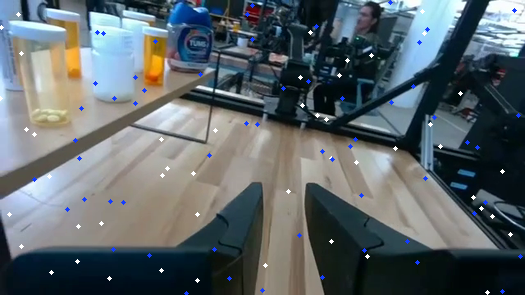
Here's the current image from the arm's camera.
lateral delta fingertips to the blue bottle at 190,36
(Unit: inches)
left 4.6 in

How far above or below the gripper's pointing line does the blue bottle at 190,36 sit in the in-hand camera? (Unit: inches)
up 3.1 in

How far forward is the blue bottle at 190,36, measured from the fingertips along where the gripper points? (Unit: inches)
12.4 in

